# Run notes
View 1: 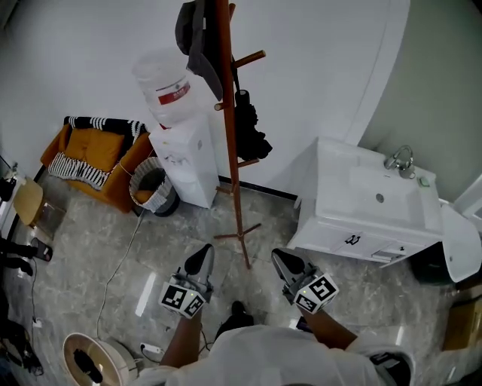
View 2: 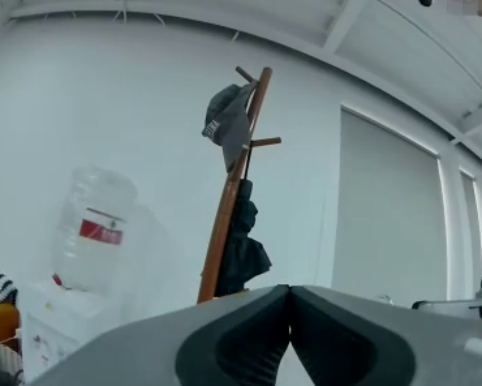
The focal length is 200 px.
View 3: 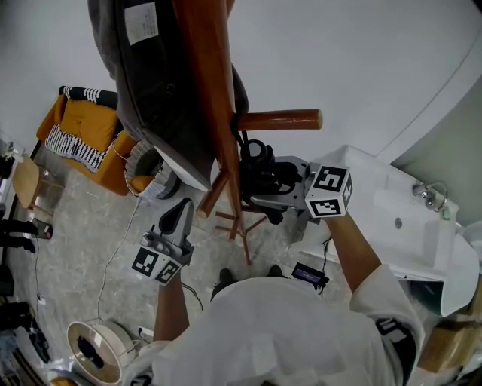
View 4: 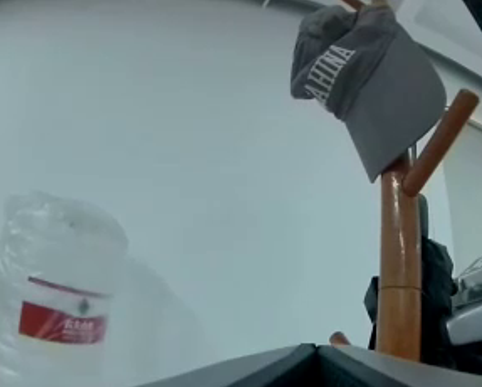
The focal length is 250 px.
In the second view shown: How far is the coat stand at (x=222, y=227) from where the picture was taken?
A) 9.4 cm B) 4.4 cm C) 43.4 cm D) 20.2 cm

C

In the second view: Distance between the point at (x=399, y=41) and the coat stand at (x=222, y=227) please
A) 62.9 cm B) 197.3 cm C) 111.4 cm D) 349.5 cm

B

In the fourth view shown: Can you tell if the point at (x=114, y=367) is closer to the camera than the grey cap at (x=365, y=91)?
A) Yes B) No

B

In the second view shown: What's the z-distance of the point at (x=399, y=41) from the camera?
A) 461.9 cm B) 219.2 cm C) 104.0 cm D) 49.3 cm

C

